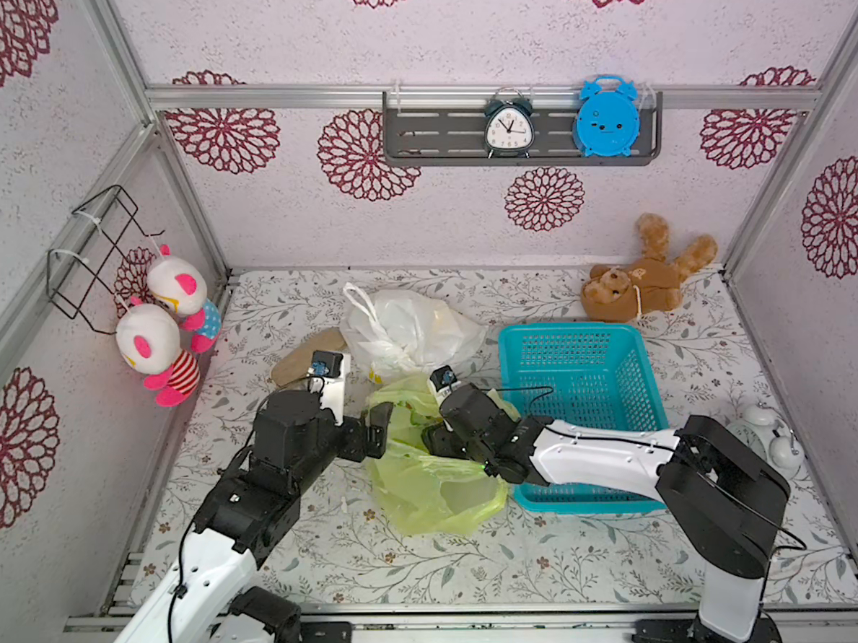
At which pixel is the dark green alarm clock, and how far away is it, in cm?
(509, 125), 91.5 cm
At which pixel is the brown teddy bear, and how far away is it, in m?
(612, 296), 1.075 m
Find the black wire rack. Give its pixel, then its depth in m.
(86, 266), 0.769 m
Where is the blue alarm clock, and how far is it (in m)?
(607, 117), 0.917 m
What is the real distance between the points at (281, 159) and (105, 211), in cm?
34.8
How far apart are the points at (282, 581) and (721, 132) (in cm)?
110.3
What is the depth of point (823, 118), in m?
0.965
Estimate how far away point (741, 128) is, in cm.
101.9
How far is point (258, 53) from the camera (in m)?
0.905
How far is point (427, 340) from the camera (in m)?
1.005
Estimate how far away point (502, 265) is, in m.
1.279
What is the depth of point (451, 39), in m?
0.888
